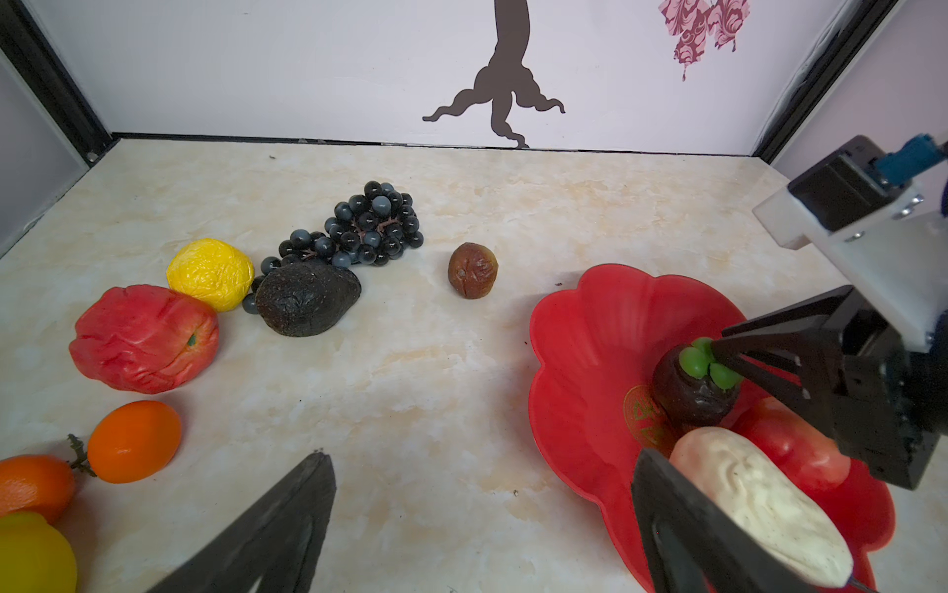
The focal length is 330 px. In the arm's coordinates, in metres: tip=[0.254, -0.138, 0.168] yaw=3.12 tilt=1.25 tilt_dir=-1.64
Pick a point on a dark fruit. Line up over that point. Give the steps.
Dark fruit: at (472, 266)
Going straight down, the gripper lands at: (447, 559)
Gap right in the image ≈ 0.009 m
Gap up in the image ≈ 0.202 m
Image right, in the arm's axes = (cos(yaw), sin(yaw)) = (cos(3.12), sin(3.12)) = (-1.000, 0.022)
Image up, in the arm's axes = (-sin(yaw), cos(yaw)) = (-0.022, -1.000)
Move = gap right × image right + gap up × image up = 0.009 × (-1.000, 0.022) + 0.202 × (-0.022, -1.000) = (-0.013, -0.202) m
Target = tip + move = (0.254, -0.138) + (-0.013, -0.202) = (0.241, -0.340) m
Length of the move = √((-0.013)² + (-0.202)²) = 0.202 m
Already lined up (within 0.02 m)? 0.202 ≥ 0.02, so no
